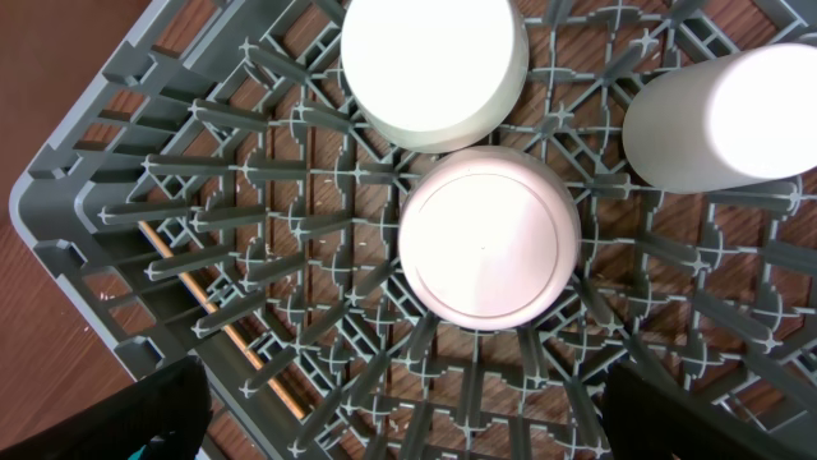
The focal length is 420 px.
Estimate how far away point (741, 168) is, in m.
0.185
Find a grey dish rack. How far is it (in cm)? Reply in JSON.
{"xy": [285, 248], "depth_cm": 36.0}
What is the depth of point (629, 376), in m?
0.085
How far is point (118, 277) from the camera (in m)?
0.338
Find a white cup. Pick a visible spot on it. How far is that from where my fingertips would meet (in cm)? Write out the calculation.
Where the fingertips would meet: at (403, 380), depth: about 9.5 cm
White cup: at (721, 116), depth: about 18.1 cm
Forward = object depth - fingertip depth = 18.1 - 9.5 = 8.6 cm
Right of the fingertips: about 14.0 cm
Down from the fingertips: about -8.4 cm
Distance = sqrt(forward^2 + right^2 + down^2) = sqrt(8.6^2 + 14.0^2 + (-8.4)^2) = 18.5 cm
